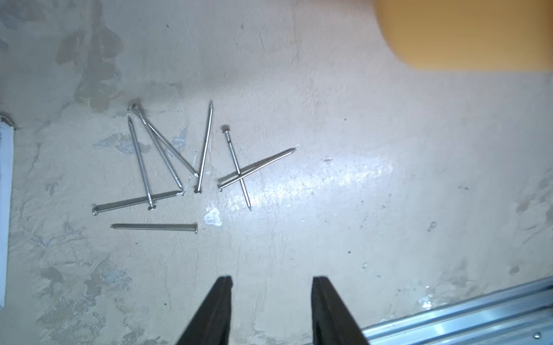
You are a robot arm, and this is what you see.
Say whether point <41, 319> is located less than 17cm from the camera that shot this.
no
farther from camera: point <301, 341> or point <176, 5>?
point <301, 341>
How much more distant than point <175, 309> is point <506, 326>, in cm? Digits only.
6.7
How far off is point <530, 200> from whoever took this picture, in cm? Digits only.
25.9
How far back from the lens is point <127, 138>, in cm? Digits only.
19.0
